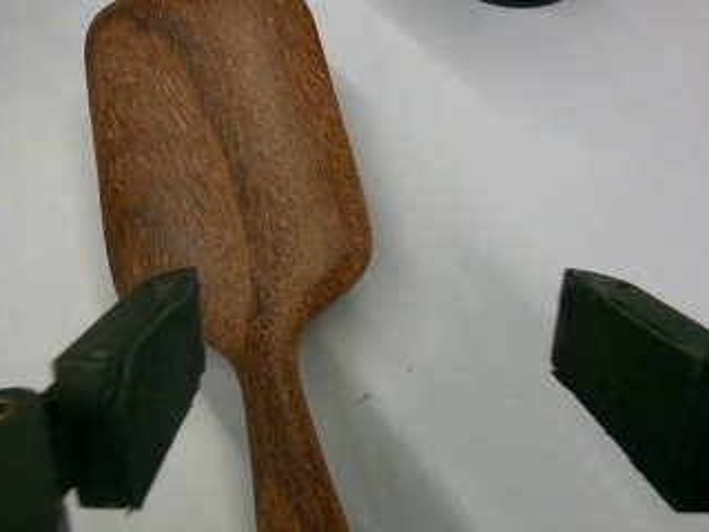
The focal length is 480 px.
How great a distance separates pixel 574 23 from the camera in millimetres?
238

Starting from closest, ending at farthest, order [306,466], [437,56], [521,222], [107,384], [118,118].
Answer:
[107,384] → [306,466] → [118,118] → [521,222] → [437,56]

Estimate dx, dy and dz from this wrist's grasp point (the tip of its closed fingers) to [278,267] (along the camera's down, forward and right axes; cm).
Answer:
(-0.8, 2.9, -2.7)

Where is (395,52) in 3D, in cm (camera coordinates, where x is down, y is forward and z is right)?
(-10.1, 22.8, 1.9)

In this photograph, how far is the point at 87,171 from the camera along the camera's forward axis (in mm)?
197

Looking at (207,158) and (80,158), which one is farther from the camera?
(80,158)

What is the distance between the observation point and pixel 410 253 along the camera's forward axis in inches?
7.25

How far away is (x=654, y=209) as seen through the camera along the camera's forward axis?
195mm

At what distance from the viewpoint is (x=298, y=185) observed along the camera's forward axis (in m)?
0.149

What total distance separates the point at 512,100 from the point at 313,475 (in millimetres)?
176

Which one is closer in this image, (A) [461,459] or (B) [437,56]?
(A) [461,459]

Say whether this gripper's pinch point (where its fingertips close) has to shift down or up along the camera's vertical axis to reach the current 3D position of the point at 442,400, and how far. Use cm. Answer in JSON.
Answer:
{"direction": "down", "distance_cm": 3.7}

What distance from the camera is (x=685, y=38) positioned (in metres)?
0.235

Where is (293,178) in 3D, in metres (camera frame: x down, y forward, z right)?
(-0.027, 0.149, -0.019)

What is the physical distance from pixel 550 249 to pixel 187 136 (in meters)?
0.137

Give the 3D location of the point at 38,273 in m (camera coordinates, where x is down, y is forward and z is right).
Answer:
(0.003, 0.177, -0.120)

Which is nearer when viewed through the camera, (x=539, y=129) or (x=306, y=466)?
(x=306, y=466)

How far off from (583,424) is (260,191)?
129 millimetres

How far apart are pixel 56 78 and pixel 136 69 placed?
0.095m

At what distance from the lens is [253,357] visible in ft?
0.451

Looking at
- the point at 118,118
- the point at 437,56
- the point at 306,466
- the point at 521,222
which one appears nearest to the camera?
the point at 306,466

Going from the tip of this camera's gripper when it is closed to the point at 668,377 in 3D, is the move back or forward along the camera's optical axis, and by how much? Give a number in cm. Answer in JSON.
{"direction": "back", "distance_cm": 4.2}

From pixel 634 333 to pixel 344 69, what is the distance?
183 mm

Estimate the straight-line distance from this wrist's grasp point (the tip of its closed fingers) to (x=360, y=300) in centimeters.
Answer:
6.4

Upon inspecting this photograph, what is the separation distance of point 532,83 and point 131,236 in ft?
0.602

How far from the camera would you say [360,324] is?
0.172 m

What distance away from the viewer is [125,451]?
6.2 cm
